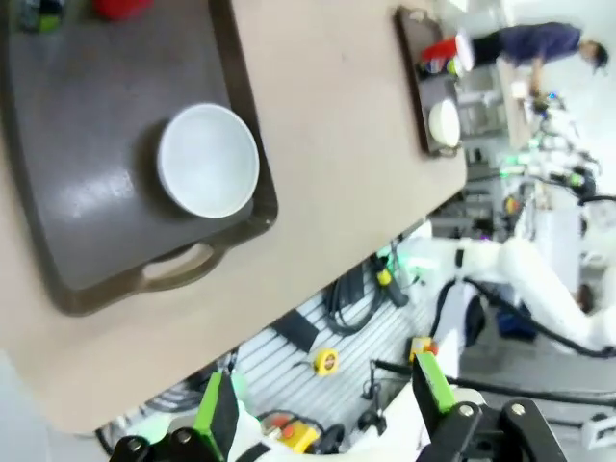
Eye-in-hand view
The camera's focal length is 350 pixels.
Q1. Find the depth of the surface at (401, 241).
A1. 101.4 cm.

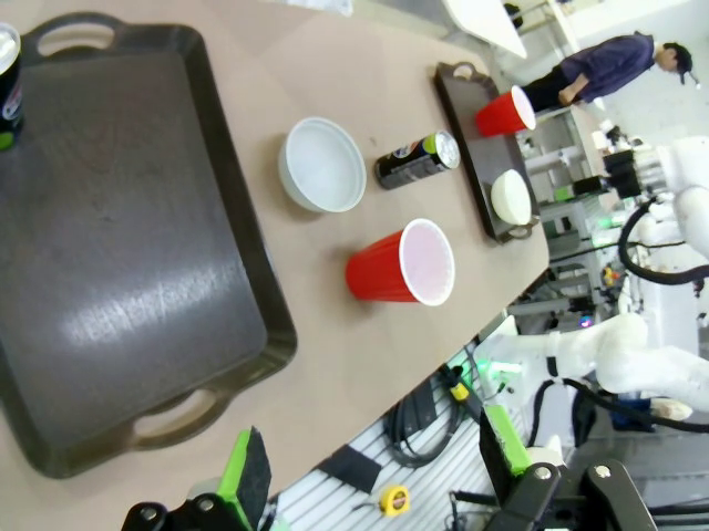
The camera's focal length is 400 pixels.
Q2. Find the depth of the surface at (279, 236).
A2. 44.0 cm.

